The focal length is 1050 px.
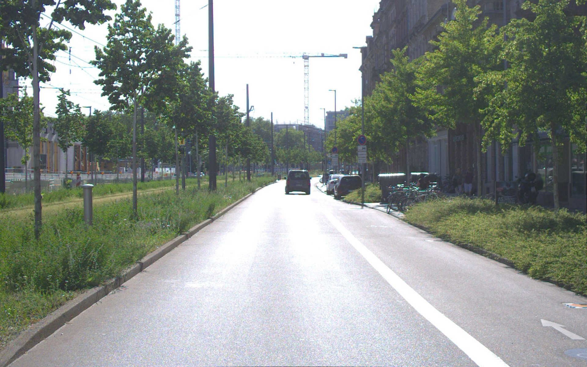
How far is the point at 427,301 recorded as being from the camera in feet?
42.9

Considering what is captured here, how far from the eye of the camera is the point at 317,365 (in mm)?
8472

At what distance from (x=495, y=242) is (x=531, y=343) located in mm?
11907

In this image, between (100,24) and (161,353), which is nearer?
(161,353)

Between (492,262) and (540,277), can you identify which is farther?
(492,262)

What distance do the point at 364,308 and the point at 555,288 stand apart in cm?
401

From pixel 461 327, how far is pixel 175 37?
15193mm

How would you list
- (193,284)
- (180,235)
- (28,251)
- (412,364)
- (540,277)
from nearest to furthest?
(412,364) → (28,251) → (193,284) → (540,277) → (180,235)

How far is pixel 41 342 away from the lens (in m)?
9.11

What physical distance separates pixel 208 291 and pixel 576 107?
42.3ft

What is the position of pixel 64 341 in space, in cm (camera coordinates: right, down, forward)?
(-207, 146, 953)

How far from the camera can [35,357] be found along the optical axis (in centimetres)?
872

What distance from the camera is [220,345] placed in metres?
9.46

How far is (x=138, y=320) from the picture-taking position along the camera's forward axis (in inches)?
429

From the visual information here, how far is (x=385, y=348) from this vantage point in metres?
9.49

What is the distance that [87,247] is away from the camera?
525 inches

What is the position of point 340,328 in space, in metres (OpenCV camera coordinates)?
(0.49, 1.51, 10.65)

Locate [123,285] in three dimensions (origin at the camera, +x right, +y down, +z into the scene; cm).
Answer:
(-217, 136, 1352)

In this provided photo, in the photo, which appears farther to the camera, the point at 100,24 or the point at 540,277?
the point at 540,277

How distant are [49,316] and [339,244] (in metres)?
13.4

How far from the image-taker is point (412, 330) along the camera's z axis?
10610 millimetres

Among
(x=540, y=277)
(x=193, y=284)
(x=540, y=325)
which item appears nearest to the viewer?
(x=540, y=325)

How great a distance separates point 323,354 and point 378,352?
0.53m
